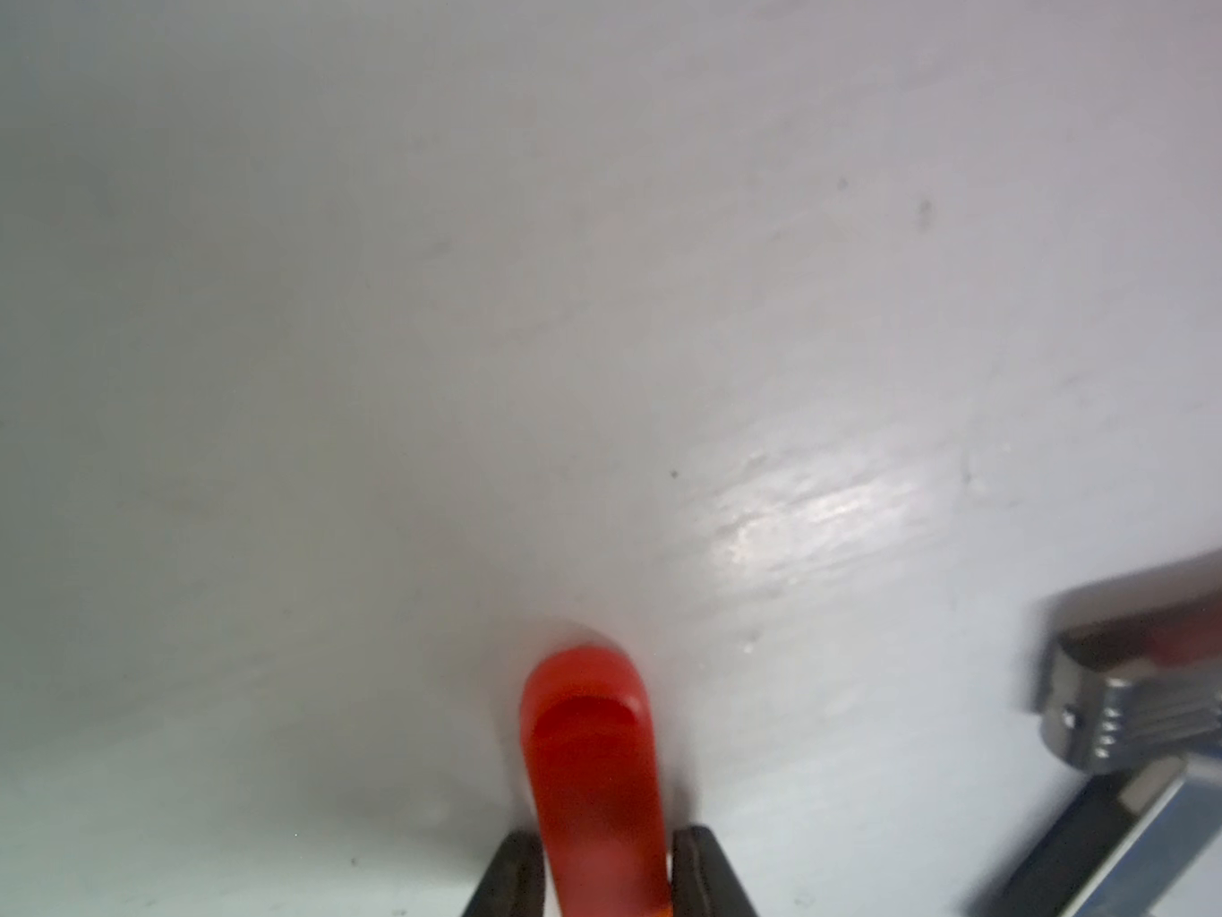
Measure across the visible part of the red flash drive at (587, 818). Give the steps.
Actual span: about 1.6 cm
Edge pixels: (540, 827), (662, 806)
Span in the image = sqrt((662 - 540)^2 + (827 - 806)^2) = 124 px
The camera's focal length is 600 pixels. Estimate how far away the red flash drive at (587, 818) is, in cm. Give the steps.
Distance = focal length * actual span / span in the image = 600 * 1.6 / 124 = 7.7 cm
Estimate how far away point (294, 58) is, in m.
0.047
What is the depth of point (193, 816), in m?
0.082
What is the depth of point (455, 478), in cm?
6.4
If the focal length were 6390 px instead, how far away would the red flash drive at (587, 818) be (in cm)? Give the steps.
Distance = focal length * actual span / span in the image = 6390 * 1.6 / 124 = 82.5 cm
